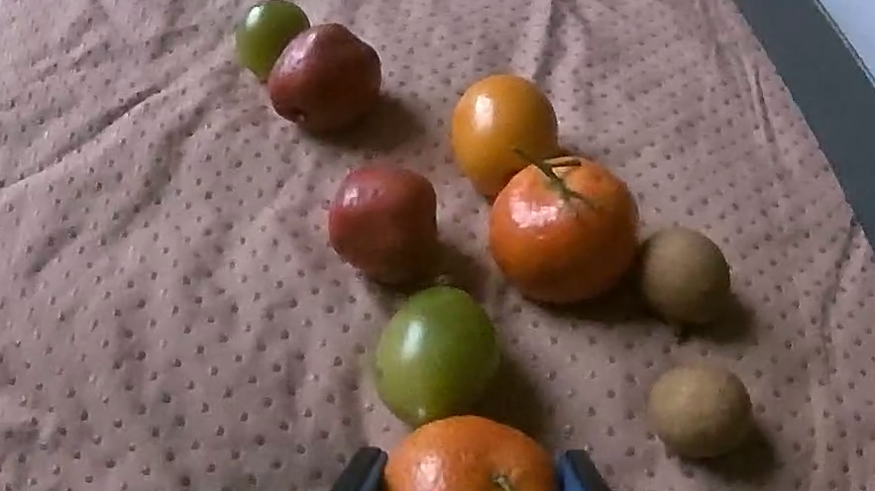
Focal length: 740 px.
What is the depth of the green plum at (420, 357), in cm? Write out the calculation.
Physical span ≈ 3.2 cm
Endpoints: (371, 372), (498, 335)
Apparent span = √((498 − 371)² + (372 − 335)²) = 132 px
Distance from the camera = focal length × physical span / apparent span = 740 × 3.2 / 132 = 17.9 cm
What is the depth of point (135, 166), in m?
0.219
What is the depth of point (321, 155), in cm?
23.5
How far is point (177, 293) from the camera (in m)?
0.194
